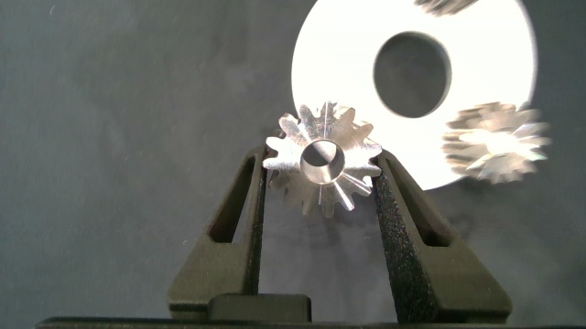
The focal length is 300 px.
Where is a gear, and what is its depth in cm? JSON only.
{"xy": [336, 164], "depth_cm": 11.1}
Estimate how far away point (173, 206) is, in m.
0.188
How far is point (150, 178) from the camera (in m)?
0.186
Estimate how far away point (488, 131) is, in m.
0.148
